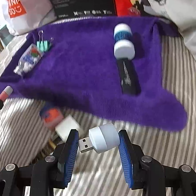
Next, the distance between pixel x=4, y=133 and the USB light seen at x=102, y=140. Roughly is fine.
=> It comes to 23 centimetres.
Next, the distance between pixel x=80, y=120 and pixel x=97, y=167. Roughly is fine.
=> It comes to 7 centimetres.
Next, the distance between pixel x=121, y=146 and pixel x=146, y=115. Roughly is fine.
=> It comes to 7 centimetres.
Next, the distance between pixel x=45, y=34 and pixel x=10, y=170. Roughly is fine.
=> It comes to 36 centimetres.
Say the depth of the USB light seen at x=102, y=140. Roughly is fine.
=> I'd estimate 10 centimetres.
